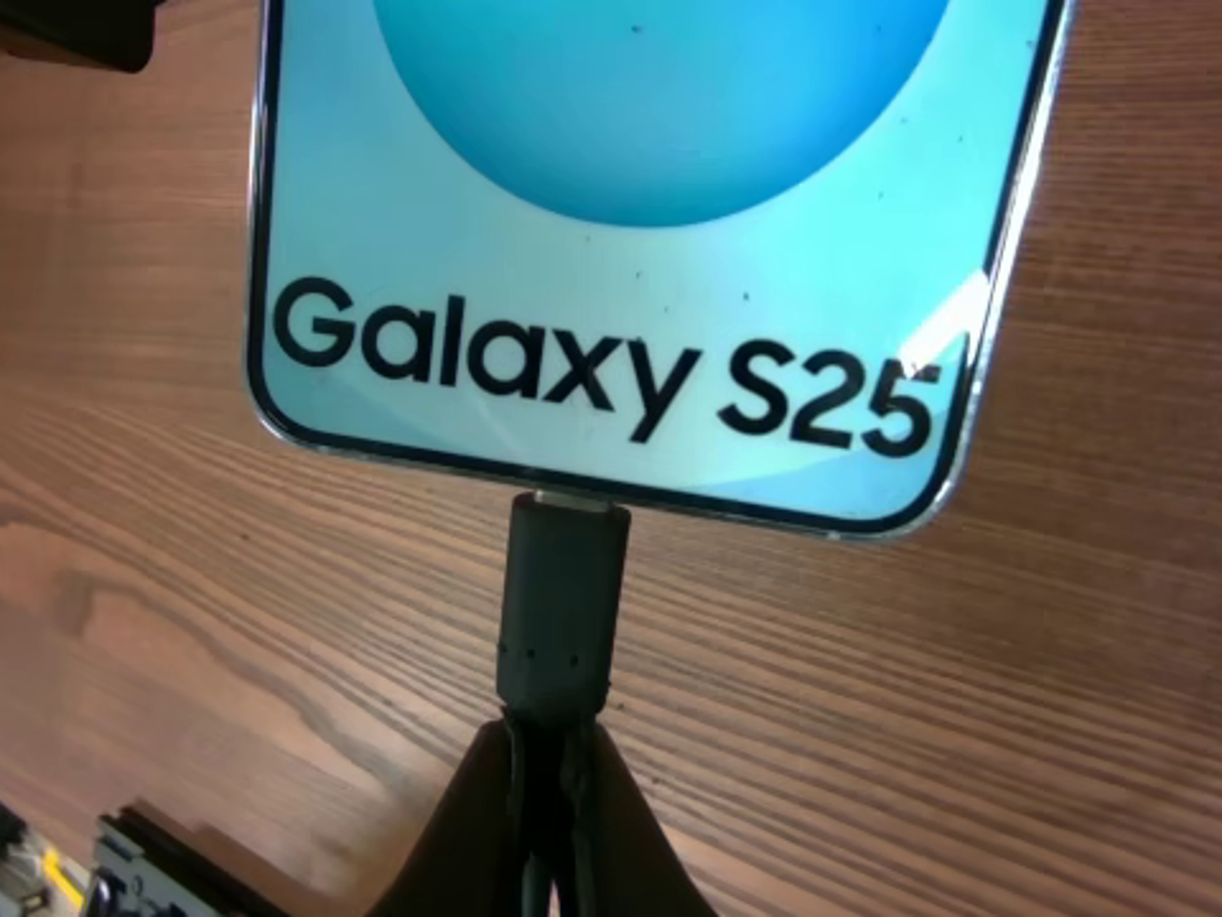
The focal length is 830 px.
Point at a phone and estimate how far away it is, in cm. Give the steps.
Position in the image: (637, 217)
Opposite edges: (253, 248), (1008, 270)
Apparent size = √((1008 − 253)² + (270 − 248)²) = 755 px
Real size ≈ 6.6 cm
Depth = focal length × real size ÷ apparent size = 830 × 6.6 ÷ 755 = 7.3 cm
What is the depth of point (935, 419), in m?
0.071
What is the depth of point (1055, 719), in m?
0.253
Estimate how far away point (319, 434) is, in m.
0.079
